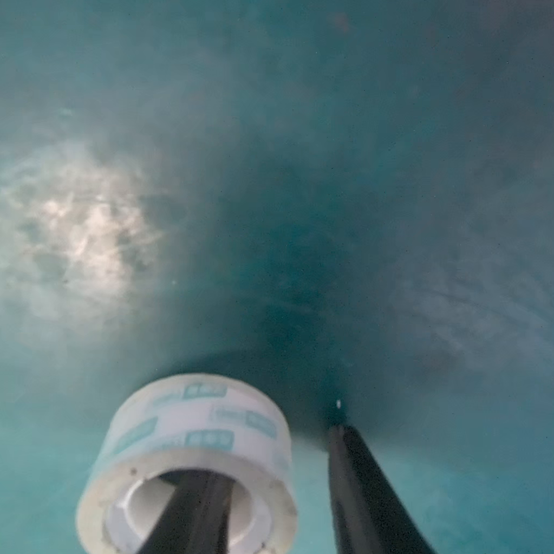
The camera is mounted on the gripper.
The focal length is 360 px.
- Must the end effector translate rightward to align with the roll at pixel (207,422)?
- No
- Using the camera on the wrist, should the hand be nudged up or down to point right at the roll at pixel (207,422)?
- Up
